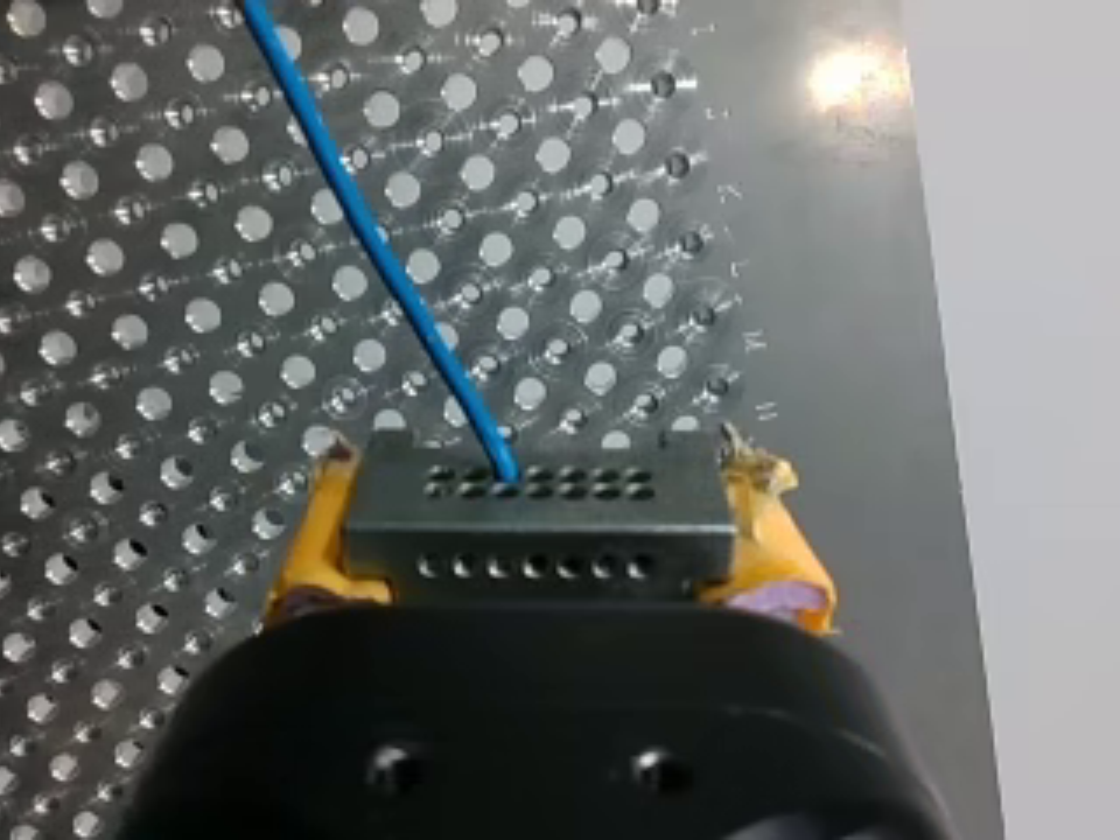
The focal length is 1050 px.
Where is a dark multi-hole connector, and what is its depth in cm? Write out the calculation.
Location: (533, 533)
Opposite edges: (344, 519), (729, 519)
Apparent span = 729 - 344 = 385 px
Actual span ~ 4.2 cm
Distance from the camera = focal length * actual span / apparent span = 1050 * 4.2 / 385 = 11.5 cm
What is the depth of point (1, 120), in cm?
26.5
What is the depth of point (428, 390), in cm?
28.4
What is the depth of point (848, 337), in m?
0.28
